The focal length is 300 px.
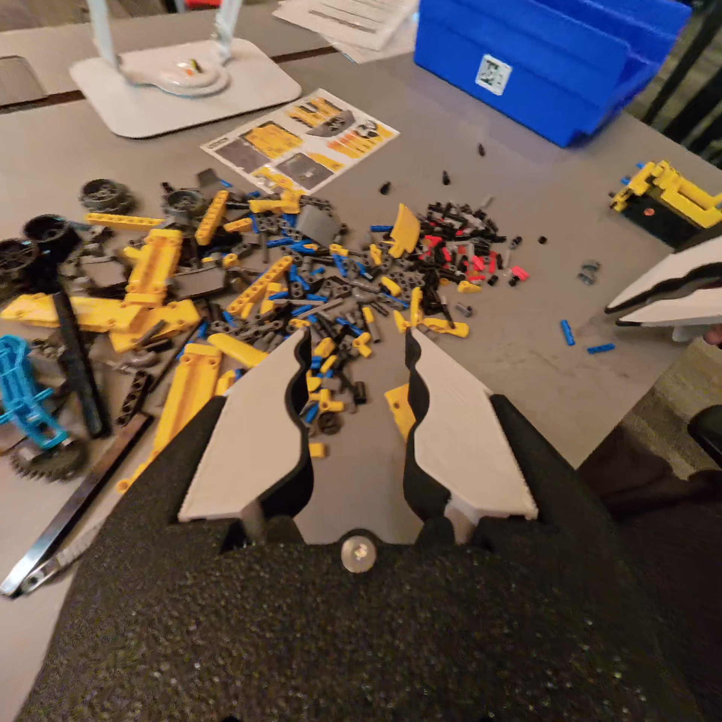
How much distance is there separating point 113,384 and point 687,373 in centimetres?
174.2

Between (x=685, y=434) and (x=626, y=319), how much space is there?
1.27m

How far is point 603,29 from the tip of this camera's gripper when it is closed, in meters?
0.65

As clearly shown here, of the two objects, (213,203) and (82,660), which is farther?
(213,203)

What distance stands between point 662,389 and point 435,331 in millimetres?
1390

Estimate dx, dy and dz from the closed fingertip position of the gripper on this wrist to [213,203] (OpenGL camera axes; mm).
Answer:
(-134, 128, -121)

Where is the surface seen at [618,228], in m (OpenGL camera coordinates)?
(0.290, 0.149, -0.341)

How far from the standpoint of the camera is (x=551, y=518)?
61mm

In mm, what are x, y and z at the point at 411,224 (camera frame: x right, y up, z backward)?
(47, 127, -283)

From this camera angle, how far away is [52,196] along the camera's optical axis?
270 millimetres

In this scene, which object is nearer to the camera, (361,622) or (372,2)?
(361,622)

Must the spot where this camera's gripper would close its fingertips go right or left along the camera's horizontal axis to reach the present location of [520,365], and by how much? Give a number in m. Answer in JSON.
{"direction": "right", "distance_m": 0.131}

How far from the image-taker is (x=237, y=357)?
21.6 centimetres

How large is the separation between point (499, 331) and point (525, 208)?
0.18 meters

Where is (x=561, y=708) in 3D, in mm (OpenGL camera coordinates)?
(25, -43, -37)

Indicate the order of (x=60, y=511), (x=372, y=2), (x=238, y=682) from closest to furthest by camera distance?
(x=238, y=682), (x=60, y=511), (x=372, y=2)

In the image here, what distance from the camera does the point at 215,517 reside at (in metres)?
0.06

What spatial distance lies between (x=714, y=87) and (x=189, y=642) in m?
1.91

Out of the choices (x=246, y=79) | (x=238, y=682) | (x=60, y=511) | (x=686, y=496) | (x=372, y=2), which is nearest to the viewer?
(x=238, y=682)

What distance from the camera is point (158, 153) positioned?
0.31 metres

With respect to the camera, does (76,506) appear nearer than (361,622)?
No

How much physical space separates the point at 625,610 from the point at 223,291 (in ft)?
0.88

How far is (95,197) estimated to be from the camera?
0.26m

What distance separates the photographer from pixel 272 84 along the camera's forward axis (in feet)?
1.26

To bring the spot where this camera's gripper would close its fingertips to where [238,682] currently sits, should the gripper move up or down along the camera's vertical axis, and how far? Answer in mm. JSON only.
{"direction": "down", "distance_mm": 56}

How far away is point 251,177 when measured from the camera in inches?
12.22

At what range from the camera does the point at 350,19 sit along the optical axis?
1.634ft
